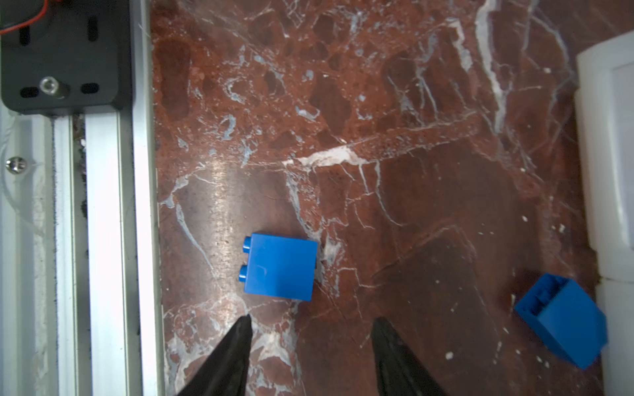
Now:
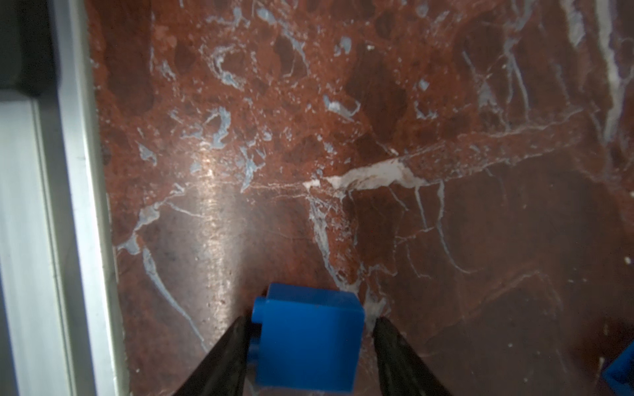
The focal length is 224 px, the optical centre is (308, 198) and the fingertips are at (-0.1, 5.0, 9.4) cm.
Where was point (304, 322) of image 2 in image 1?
[278, 247]
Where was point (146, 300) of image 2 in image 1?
[176, 239]
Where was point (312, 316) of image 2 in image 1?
[283, 242]
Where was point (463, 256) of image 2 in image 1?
[396, 213]
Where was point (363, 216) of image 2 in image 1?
[323, 184]
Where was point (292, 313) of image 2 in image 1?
[270, 240]
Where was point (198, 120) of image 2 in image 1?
[215, 122]
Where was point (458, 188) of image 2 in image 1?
[390, 165]
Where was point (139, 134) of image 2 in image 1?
[179, 131]
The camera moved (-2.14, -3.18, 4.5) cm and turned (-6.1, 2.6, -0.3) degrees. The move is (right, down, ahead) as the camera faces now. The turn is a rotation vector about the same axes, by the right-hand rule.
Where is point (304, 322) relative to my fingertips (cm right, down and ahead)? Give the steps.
In image 1: (278, 247)
Lens distortion: small
With the camera's turn undone = (278, 247) rotated by (6.1, -2.6, 0.3) degrees = (268, 223)
Shift in y = 223 − 322 = -99 px
Pixels from centre = 223 − 198 = 25 px
Depth = (focal length × move down − pixels from centre × move ahead) / shift = (224 × (-3.18) − 25 × 4.5) / (-99) = (-712.32 − 112.5) / (-99) = -824.82 / (-99) = 8.3 cm
Right of the camera ≈ -0.2 cm
Down from the camera ≈ 4.3 cm
From the fingertips = (right, down, depth) − fingertips = (-0.2, 4.3, 8.3) − (-0.1, 5.0, 9.4) = (-0.1, -0.7, -1.1) cm
Between the fingers? maybe
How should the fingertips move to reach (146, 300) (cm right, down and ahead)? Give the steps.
In image 1: (176, 239)
Lens distortion: small
With the camera's turn undone = (176, 239) rotated by (6.1, -2.6, 0.3) degrees = (164, 215)
Shift in y = 215 − 300 = -85 px
Pixels from centre = 215 − 198 = 17 px
Depth = (focal length × move down − pixels from centre × move ahead) / shift = (224 × (-3.18) − 17 × 4.5) / (-85) = (-712.32 − 76.5) / (-85) = -788.82 / (-85) = 9.3 cm
Right of the camera ≈ -6.7 cm
Down from the camera ≈ 4.0 cm
From the fingertips = (right, down, depth) − fingertips = (-6.7, 4.0, 9.3) − (-0.1, 5.0, 9.4) = (-6.6, -1.0, -0.1) cm
Between the fingers? no
